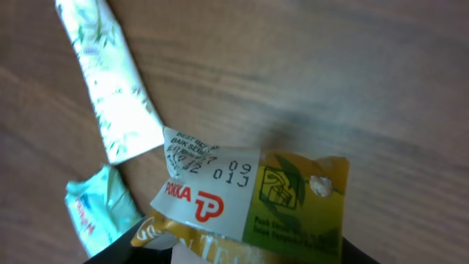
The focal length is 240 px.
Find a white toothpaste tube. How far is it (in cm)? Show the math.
Location: (129, 121)
Endpoints: (86, 82), (134, 65)
Span in the image = √((134 - 86)² + (82 - 65)²) = 51 px
Actual span ≈ 5.2 cm
Depth = focal length · actual span / span in the image = 240 · 5.2 / 51 = 24.5 cm
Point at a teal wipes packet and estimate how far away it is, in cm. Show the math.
Location: (105, 215)
Endpoints: (72, 223), (129, 194)
Span in the image = √((129 - 72)² + (223 - 194)²) = 64 px
Actual span ≈ 6.5 cm
Depth = focal length · actual span / span in the image = 240 · 6.5 / 64 = 24.4 cm
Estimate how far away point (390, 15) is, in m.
0.218
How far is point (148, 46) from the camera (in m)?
0.274
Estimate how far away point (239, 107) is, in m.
0.247
